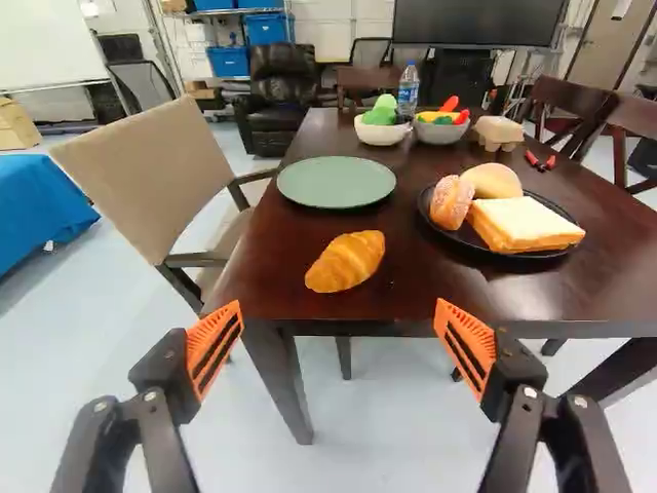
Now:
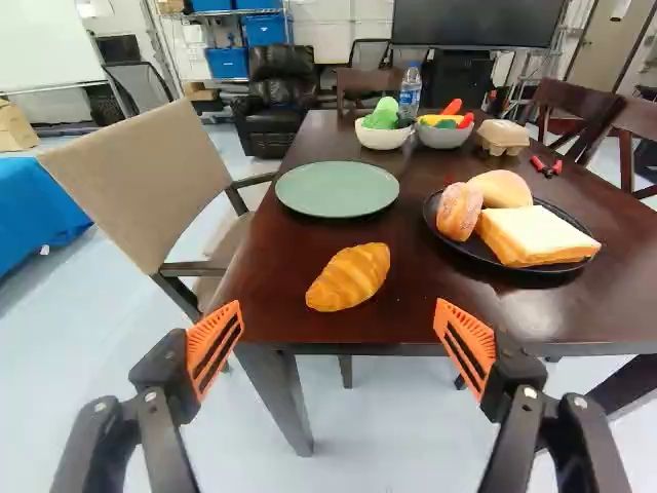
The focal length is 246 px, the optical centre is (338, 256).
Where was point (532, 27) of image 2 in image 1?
[532, 26]
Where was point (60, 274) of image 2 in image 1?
[64, 270]
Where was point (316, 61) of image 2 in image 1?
[317, 59]
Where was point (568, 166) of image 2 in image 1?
[562, 162]
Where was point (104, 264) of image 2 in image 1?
[107, 260]
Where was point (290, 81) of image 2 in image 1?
[290, 80]
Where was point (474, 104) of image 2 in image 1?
[475, 103]
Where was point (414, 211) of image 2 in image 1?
[409, 202]
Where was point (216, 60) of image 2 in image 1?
[217, 58]
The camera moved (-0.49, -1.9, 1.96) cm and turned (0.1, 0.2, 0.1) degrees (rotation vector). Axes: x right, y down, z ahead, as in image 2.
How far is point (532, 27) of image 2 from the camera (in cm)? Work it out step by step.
Same point in image 1: (532, 26)
Lens distortion: too large to triangulate
Depth ≈ 233.1 cm
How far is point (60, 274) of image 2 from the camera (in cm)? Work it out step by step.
Same point in image 1: (64, 270)
Lens distortion: too large to triangulate
Depth ≈ 138.3 cm
